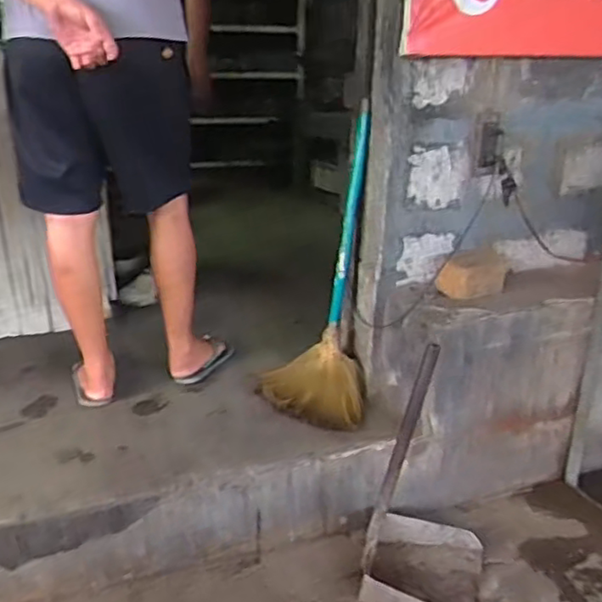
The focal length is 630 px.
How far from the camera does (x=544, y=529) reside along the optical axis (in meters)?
1.622

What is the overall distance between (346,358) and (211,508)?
1.746 ft

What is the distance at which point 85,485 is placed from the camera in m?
1.346

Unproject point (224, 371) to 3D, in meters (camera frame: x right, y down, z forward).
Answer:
(-0.222, 0.204, 1.808)

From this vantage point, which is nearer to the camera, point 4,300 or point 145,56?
point 145,56

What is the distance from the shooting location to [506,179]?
1.569 m

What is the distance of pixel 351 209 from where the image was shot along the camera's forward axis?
1703 millimetres

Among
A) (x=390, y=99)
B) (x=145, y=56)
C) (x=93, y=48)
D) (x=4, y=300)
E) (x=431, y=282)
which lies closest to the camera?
(x=93, y=48)

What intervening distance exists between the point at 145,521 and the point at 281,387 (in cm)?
47.2

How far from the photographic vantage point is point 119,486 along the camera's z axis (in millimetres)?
1299

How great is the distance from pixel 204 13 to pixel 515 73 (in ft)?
4.174

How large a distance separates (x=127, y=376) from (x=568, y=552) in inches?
47.96

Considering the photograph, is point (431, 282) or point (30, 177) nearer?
point (30, 177)

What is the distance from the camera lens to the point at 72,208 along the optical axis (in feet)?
4.755

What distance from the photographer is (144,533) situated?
1.341 metres

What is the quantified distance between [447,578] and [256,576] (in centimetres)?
42.2

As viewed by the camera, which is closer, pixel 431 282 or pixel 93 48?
pixel 93 48

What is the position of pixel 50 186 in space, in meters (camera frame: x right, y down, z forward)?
(-0.571, -0.261, 1.411)

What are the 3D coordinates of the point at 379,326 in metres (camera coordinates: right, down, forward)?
(0.202, 0.066, 1.643)

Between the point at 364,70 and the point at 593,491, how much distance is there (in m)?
1.231

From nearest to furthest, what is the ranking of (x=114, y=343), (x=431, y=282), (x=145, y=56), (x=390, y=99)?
(x=145, y=56)
(x=390, y=99)
(x=431, y=282)
(x=114, y=343)

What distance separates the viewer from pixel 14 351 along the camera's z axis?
1.812m

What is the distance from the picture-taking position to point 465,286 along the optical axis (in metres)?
1.542
